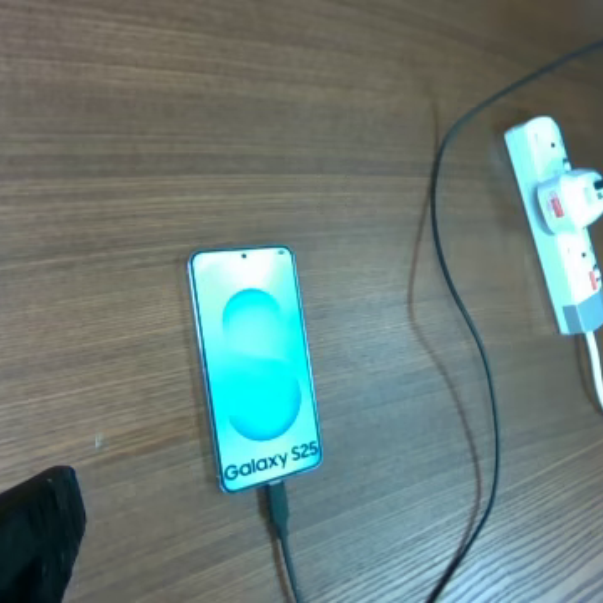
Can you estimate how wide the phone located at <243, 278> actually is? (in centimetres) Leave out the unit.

6.8

